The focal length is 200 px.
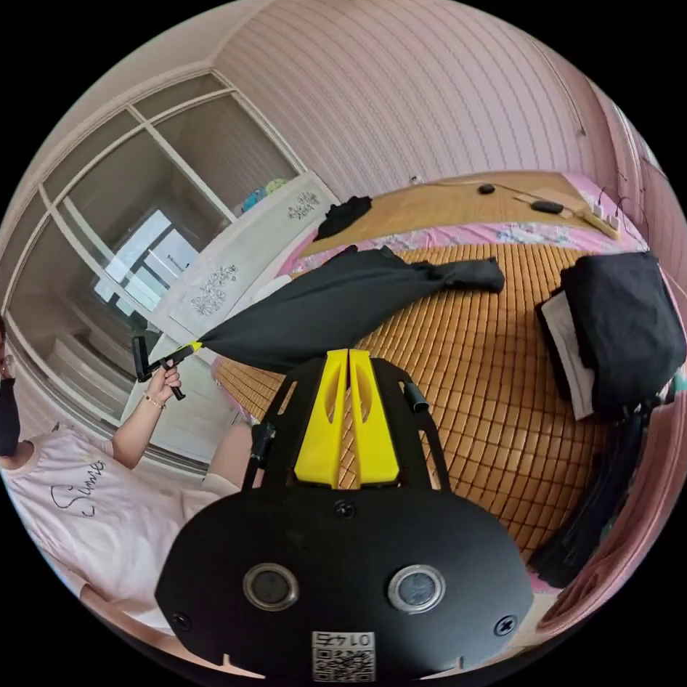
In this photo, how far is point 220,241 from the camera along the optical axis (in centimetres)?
121.1

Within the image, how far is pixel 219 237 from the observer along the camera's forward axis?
1202 millimetres

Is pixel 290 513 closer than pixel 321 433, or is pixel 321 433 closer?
pixel 290 513

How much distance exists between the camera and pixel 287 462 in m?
0.059

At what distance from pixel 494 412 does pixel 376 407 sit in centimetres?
37.0

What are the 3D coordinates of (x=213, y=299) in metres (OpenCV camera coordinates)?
(-0.908, -0.314, 1.249)

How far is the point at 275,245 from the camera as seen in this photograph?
1476 millimetres

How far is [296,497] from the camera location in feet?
0.147

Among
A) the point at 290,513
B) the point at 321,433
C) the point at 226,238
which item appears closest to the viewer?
the point at 290,513

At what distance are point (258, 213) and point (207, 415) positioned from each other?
1.696 meters

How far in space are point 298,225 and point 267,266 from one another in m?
0.475

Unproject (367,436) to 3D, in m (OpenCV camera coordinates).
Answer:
(0.009, 0.033, 0.069)

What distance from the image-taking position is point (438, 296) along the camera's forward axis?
0.518m

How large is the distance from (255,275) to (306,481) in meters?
1.608

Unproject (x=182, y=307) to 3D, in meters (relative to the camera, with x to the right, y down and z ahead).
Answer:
(-1.089, -0.252, 1.121)

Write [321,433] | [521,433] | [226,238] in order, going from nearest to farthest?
[321,433], [521,433], [226,238]

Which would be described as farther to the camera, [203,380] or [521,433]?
[203,380]

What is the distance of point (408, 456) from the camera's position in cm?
6.0

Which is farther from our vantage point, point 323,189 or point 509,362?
point 323,189

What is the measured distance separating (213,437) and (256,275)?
1443 mm

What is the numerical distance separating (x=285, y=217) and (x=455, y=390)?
1752 millimetres

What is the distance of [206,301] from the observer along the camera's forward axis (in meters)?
1.218

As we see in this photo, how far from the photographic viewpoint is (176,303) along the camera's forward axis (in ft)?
3.587
